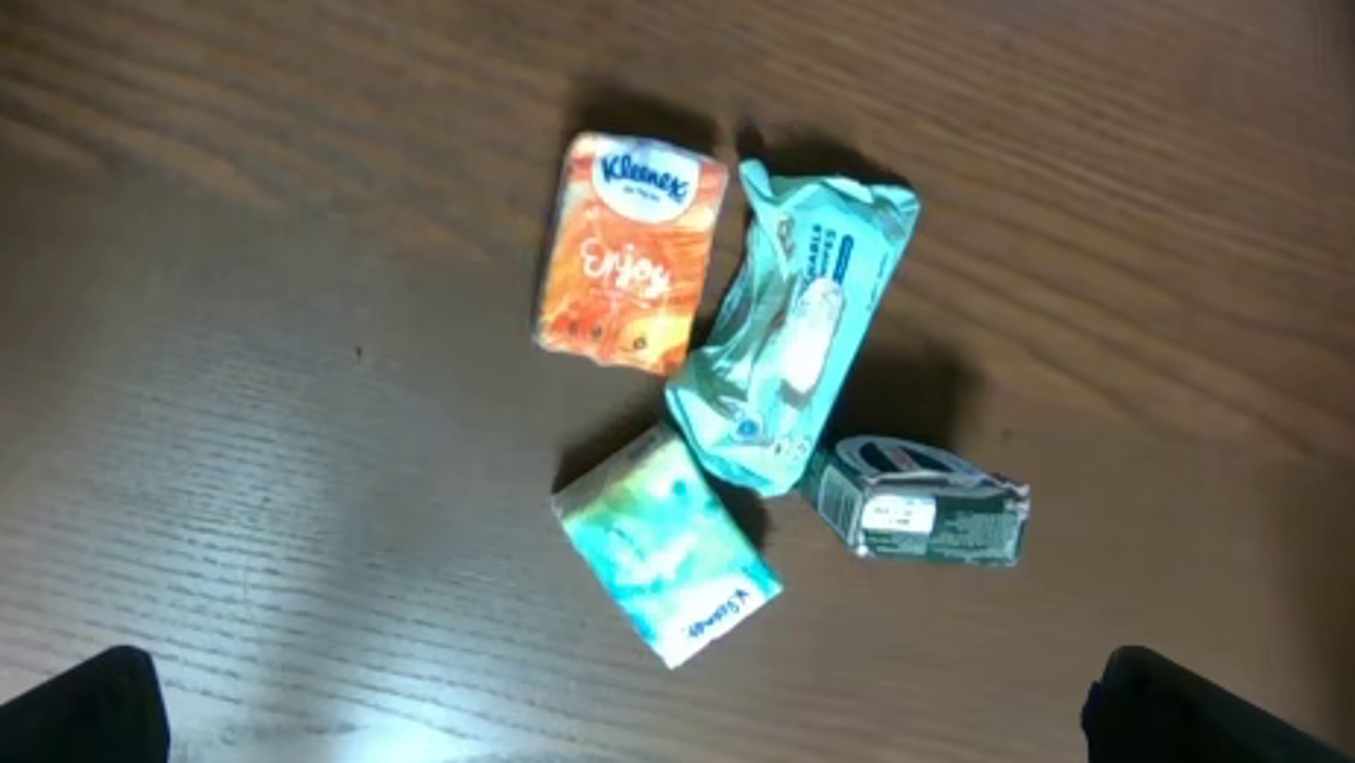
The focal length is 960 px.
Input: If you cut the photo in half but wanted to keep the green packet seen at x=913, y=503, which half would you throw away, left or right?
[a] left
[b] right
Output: [a]
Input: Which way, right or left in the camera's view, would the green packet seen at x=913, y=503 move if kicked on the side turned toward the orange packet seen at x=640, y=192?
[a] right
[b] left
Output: [a]
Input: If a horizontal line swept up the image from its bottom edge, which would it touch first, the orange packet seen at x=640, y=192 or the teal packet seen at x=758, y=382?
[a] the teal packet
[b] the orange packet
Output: [a]
